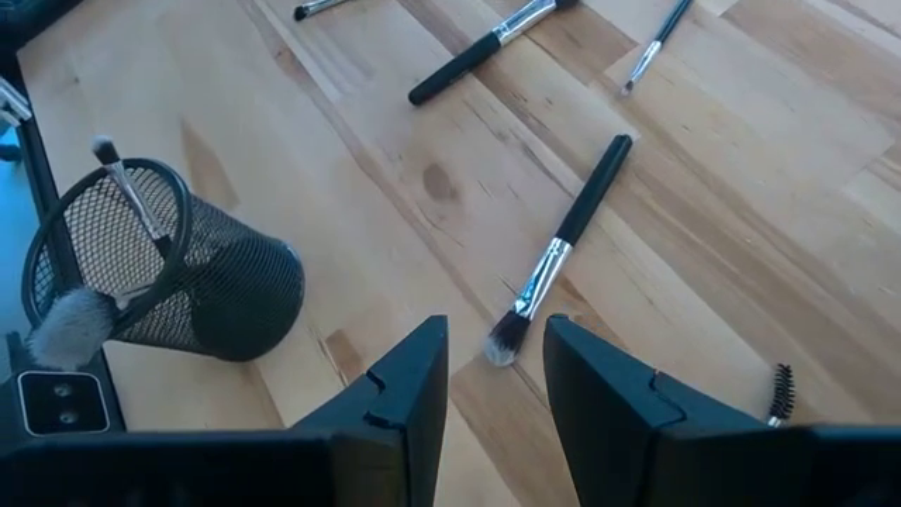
L/R offset to the silver metal ferrule near [530, 297] from the tips? Give it in millimeters. A rough figure will do. Format: JSON Use signs: + is left.
Answer:
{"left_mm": -26}
Which vertical adjustment, up or down in the camera picture, aims the jaws straight at the black handle near [470, 58]? Format: JSON
Answer:
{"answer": "up"}
After a 66 mm push forward along its pointing axis, is the end effector still shy of the brush near [504, 340]? Format: JSON
Answer:
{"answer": true}
How far ahead of the fingertips is the silver metal ferrule near [530, 297], measured along the gripper's pointing direction? Give it in millimeters. A rough figure will do. Format: JSON
Answer:
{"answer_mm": 122}
How should I move — left/right, up/down — so the gripper aims at the brush near [504, 340]? Give it in millimeters. A rough figure will do. Format: JSON Count left and up as positive.
Answer:
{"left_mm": -13, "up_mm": -69}
The black handle near [470, 58]: how far in front of the fingers, along the direction the hand points? Give it in millimeters. A rough figure will do. Format: JSON
Answer:
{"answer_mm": 235}
